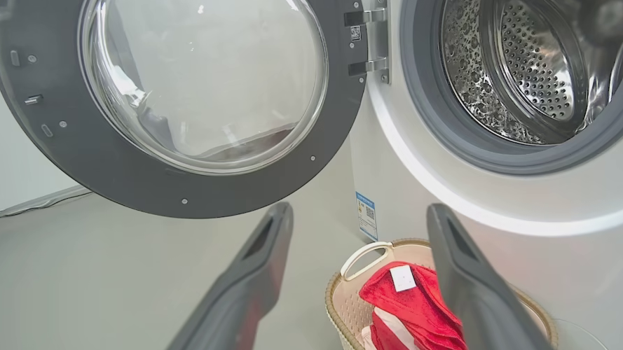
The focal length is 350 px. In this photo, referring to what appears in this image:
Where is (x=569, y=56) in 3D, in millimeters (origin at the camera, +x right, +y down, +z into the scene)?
(454, -212, 577)

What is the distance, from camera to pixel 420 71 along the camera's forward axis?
0.51m

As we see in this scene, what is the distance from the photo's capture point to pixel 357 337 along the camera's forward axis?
53.4 centimetres

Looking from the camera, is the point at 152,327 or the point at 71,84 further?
the point at 152,327

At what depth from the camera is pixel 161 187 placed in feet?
1.52

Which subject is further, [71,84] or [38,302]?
[38,302]

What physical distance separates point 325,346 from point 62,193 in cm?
99.1

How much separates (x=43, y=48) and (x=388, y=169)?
1.556 ft

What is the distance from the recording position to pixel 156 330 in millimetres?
658

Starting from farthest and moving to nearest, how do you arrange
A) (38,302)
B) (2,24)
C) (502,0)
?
(38,302)
(502,0)
(2,24)

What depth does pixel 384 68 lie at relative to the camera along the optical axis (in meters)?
0.54

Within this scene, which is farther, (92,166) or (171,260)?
(171,260)

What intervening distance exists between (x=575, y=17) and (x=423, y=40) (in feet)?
0.94

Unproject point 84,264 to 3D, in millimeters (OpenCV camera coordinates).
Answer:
(-575, 229, 893)

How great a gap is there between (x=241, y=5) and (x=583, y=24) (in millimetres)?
543

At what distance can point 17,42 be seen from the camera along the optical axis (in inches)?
14.86

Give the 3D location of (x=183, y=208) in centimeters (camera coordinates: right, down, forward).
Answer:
(-17.5, 4.6, 48.1)

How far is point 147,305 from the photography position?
724mm

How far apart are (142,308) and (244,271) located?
2.527 ft

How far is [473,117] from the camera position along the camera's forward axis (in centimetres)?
53.4

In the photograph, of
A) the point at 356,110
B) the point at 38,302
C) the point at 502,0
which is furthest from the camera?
the point at 38,302

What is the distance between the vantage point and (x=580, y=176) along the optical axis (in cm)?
34.6

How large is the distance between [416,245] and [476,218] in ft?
0.40
